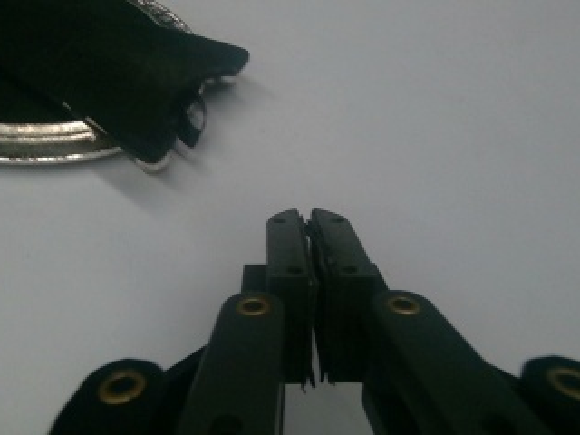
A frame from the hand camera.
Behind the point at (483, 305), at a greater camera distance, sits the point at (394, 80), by 2.4 inches.
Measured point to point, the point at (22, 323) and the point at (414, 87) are 7.3 inches apart.
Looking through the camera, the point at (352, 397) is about 4.3 inches away.
